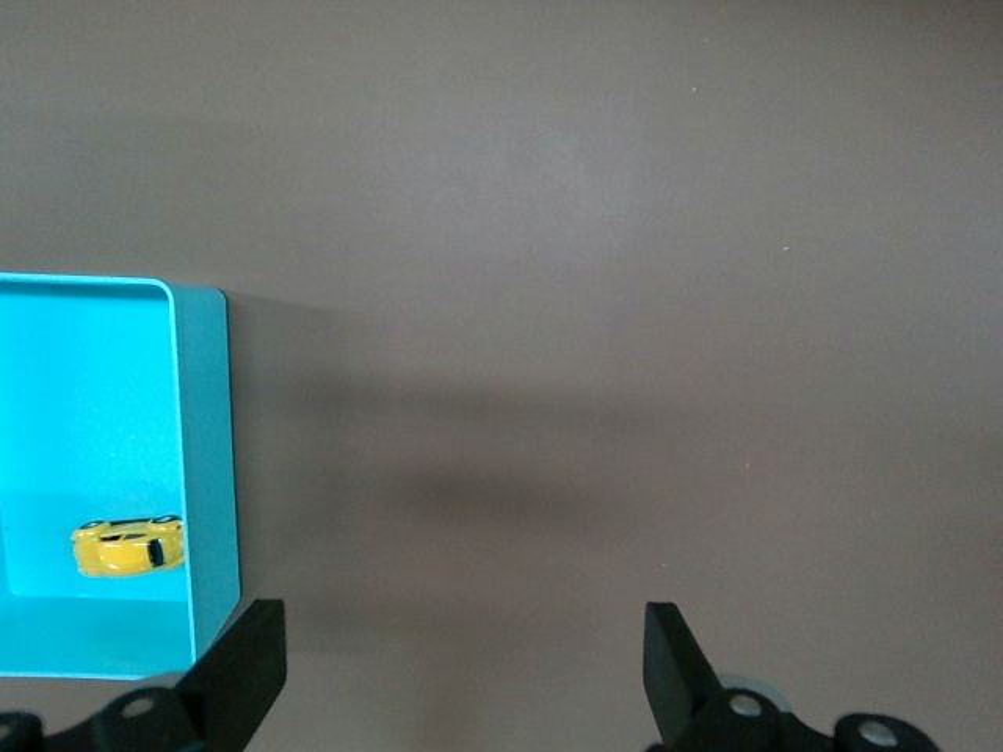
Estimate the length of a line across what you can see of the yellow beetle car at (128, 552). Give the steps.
Physical size ≈ 4.7 cm
Opposite edges: (126, 522), (130, 575)
Size in pixels = √((130 - 126)² + (575 - 522)²) = 53 px
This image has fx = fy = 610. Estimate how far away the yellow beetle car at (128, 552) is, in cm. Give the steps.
Depth = focal length · physical size / size in pixels = 610 · 4.7 / 53 = 54.1 cm
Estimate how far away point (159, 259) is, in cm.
52.1
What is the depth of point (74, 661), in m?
0.50
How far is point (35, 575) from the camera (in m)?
0.58
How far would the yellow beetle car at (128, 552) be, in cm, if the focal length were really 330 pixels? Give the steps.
Depth = focal length · physical size / size in pixels = 330 · 4.7 / 53 = 29.3 cm
